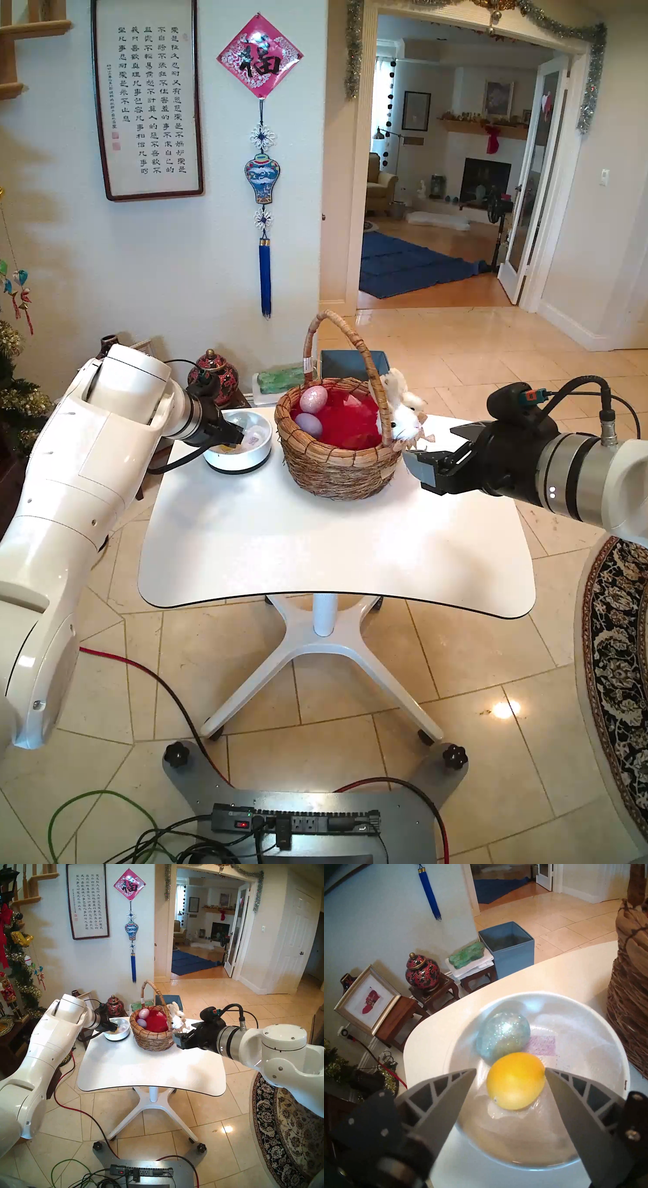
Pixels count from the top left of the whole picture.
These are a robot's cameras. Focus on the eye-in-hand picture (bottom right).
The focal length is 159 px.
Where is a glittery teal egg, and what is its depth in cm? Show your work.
Location: (503, 1037)
Edge pixels: (475, 1046), (528, 1022)
Span in pixels = √((528 − 475)² + (1046 − 1022)²) = 58 px
Real span ≈ 5.3 cm
Distance from the camera = focal length × real span / span in pixels = 159 × 5.3 / 58 = 14.5 cm
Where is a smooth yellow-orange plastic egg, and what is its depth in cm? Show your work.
Location: (515, 1080)
Edge pixels: (494, 1100), (539, 1059)
Span in pixels = √((539 − 494)² + (1100 − 1059)²) = 61 px
Real span ≈ 4.5 cm
Distance from the camera = focal length × real span / span in pixels = 159 × 4.5 / 61 = 11.7 cm
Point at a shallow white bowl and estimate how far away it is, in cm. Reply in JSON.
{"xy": [602, 1022], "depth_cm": 12.5}
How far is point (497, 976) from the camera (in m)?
1.18
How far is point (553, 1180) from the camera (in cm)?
11.1
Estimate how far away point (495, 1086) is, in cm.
11.3
